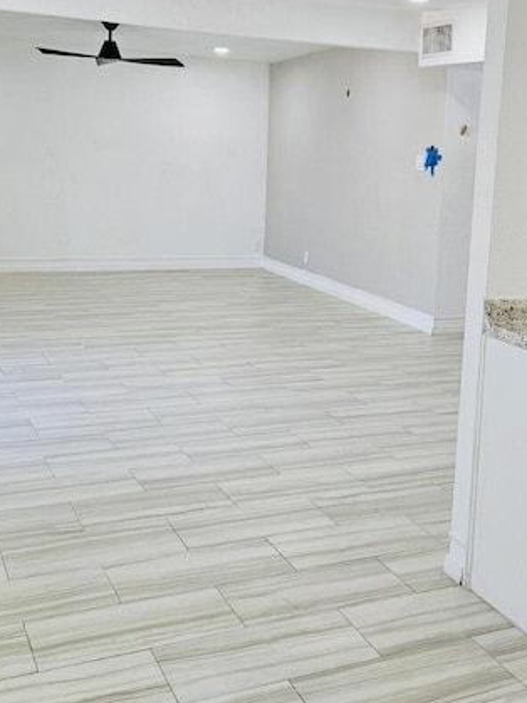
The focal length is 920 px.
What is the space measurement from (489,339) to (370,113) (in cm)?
555

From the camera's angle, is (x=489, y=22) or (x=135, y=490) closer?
(x=489, y=22)

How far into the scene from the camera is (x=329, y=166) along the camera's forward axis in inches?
350

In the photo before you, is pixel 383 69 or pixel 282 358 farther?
pixel 383 69

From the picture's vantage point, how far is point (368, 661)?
8.88 ft

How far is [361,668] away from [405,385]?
3.17 meters

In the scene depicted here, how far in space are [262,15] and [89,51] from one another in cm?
317

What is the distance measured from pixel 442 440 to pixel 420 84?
3790 millimetres

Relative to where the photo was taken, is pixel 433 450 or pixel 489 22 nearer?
pixel 489 22

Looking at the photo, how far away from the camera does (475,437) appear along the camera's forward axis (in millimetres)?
3050

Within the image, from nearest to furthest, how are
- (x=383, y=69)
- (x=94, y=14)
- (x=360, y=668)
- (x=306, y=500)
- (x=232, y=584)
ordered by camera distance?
(x=360, y=668) < (x=232, y=584) < (x=306, y=500) < (x=94, y=14) < (x=383, y=69)

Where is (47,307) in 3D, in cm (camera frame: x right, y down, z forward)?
(-181, -39, 807)

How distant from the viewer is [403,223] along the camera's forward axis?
7658 millimetres

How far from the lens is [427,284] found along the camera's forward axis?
24.2ft

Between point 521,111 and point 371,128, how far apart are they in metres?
5.35

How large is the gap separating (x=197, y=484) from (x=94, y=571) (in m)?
0.85

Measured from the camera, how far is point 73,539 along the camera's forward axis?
352cm

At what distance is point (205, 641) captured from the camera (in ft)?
9.28

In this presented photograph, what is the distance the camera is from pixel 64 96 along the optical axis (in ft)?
31.7

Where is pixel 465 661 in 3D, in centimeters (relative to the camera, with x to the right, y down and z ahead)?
(59, 89, 270)

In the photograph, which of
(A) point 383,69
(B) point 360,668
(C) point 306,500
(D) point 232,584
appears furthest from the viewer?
(A) point 383,69

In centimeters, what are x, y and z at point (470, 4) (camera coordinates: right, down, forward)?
(144, -242, 611)

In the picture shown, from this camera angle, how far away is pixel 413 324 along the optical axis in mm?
7540
